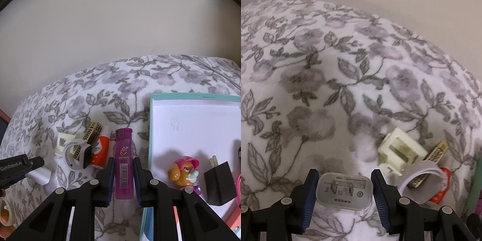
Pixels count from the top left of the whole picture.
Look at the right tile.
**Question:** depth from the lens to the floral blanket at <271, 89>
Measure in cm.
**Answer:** 19.4

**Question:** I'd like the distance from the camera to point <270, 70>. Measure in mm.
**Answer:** 208

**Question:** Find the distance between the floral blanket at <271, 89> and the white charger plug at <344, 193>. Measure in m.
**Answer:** 0.185

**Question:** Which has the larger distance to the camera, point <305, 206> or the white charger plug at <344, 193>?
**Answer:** white charger plug at <344, 193>

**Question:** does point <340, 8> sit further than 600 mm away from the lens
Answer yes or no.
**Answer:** No

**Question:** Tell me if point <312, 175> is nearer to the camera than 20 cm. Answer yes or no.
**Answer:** Yes

